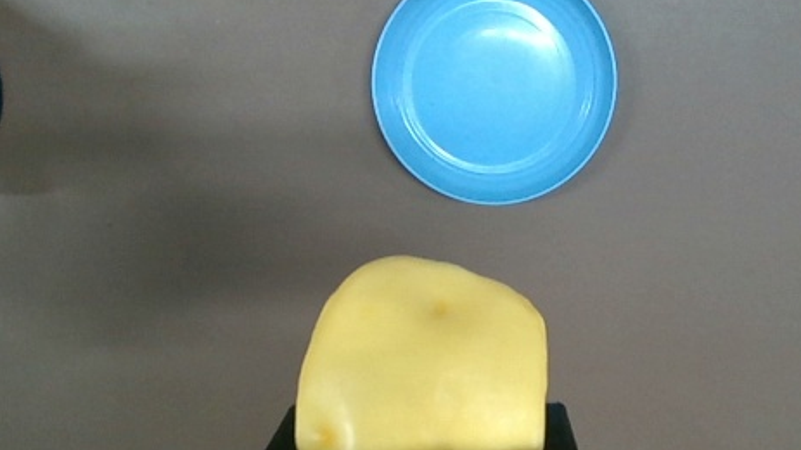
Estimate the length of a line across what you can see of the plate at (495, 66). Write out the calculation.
True size ≈ 19.8 cm
Edges: (372, 81), (616, 81)
Size in pixels = 616 - 372 = 244 px
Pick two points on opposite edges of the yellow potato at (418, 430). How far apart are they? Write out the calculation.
True size ≈ 4.8 cm
Edges: (296, 430), (544, 430)
Size in pixels = 544 - 296 = 248 px
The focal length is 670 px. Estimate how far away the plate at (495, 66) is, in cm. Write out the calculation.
Depth = focal length * true size / size in pixels = 670 * 19.8 / 244 = 54.4 cm
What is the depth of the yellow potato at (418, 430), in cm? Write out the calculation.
Depth = focal length * true size / size in pixels = 670 * 4.8 / 248 = 13.0 cm
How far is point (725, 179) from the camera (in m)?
0.572
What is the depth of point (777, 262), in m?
0.586
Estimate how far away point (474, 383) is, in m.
0.131
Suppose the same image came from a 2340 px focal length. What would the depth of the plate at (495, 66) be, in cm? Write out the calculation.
Depth = focal length * true size / size in pixels = 2340 * 19.8 / 244 = 189.9 cm
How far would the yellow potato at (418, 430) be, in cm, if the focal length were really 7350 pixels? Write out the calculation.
Depth = focal length * true size / size in pixels = 7350 * 4.8 / 248 = 142.3 cm
